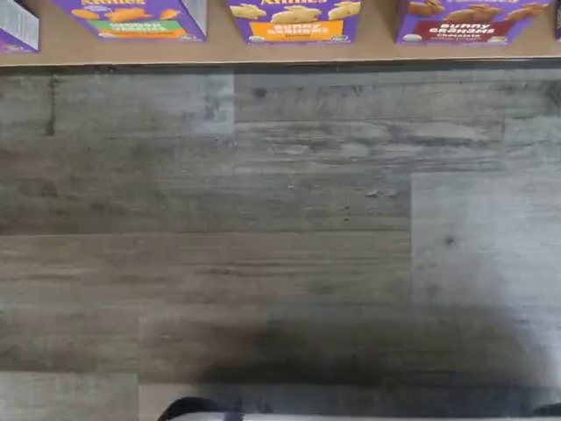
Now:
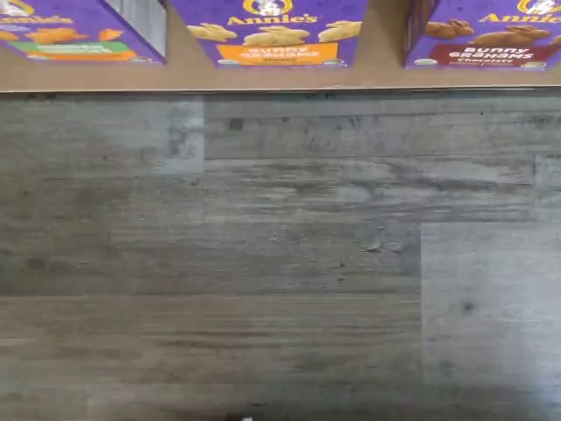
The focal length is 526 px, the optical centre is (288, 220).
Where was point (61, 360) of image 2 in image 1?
[118, 286]
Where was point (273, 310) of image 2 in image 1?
[290, 244]
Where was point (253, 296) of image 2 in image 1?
[274, 234]
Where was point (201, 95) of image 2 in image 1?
[232, 68]
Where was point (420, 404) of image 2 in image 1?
[410, 321]
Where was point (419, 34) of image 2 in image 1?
[405, 13]
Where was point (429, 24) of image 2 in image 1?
[410, 4]
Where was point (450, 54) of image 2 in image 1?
[430, 30]
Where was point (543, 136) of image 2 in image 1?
[512, 101]
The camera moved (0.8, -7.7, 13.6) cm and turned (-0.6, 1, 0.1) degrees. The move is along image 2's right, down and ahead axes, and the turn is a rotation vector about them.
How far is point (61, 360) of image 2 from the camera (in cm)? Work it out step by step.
Same point in image 1: (118, 286)
Lens distortion: small
Corrected for the turn = (118, 286) rotated by (0.6, -1, -0.1) degrees = (108, 281)
Parallax in y = 281 - 360 = -79 px
Pixels from centre = 281 - 220 = 61 px
Depth = (focal length * move down - pixels from centre * move ahead) / parallax = (526 * (-7.7) - 61 * 13.6) / (-79) = (-4050.2 - 829.6) / (-79) = -4879.8 / (-79) = 61.8 cm
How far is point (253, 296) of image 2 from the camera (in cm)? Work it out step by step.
Same point in image 1: (274, 234)
Lens distortion: small
Corrected for the turn = (274, 234) rotated by (0.6, -1, -0.1) degrees = (265, 229)
Parallax in y = 229 - 296 = -67 px
Pixels from centre = 229 - 220 = 9 px
Depth = (focal length * move down - pixels from centre * move ahead) / parallax = (526 * (-7.7) - 9 * 13.6) / (-67) = (-4050.2 - 122.4) / (-67) = -4172.6 / (-67) = 62.3 cm
